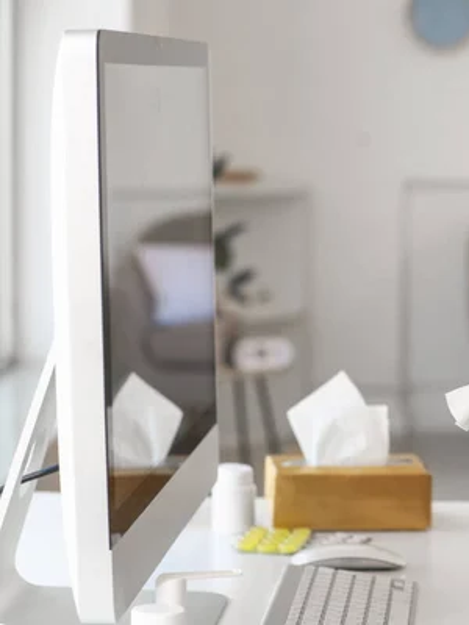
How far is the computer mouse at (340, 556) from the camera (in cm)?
352.6
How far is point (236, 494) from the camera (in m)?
3.726
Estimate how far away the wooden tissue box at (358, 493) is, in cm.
372.9
